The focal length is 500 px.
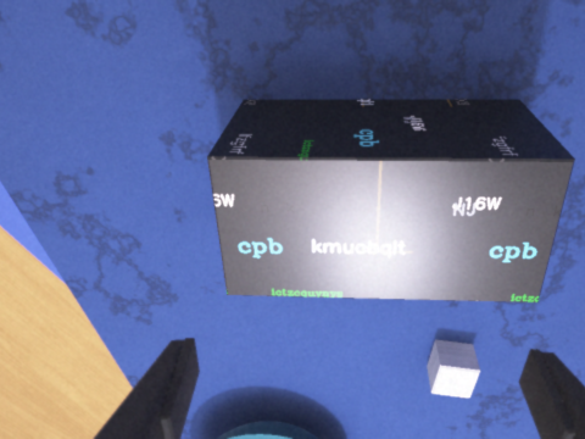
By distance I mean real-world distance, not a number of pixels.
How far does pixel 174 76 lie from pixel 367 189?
115 millimetres

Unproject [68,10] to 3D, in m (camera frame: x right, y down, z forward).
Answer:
(-0.099, -0.092, 0.228)

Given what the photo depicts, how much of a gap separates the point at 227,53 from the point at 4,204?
0.158 metres

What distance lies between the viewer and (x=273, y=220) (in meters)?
0.190

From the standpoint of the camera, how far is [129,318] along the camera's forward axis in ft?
1.049

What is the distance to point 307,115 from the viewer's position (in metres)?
0.216

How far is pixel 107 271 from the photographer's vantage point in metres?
0.302

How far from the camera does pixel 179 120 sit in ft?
0.814

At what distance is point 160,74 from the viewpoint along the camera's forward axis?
238mm

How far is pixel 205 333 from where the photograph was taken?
12.57 inches

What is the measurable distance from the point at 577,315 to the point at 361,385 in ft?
0.457

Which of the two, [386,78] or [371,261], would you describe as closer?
[371,261]

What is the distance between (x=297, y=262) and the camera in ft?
0.653

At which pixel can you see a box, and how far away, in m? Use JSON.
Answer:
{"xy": [388, 199], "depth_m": 0.180}

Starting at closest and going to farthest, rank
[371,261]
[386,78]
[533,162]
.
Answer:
1. [533,162]
2. [371,261]
3. [386,78]

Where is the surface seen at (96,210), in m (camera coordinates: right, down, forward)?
(-0.107, -0.005, 0.281)

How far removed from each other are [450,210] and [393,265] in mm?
32

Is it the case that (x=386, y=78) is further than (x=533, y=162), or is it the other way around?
(x=386, y=78)

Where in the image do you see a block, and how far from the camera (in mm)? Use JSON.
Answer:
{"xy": [452, 368], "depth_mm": 282}
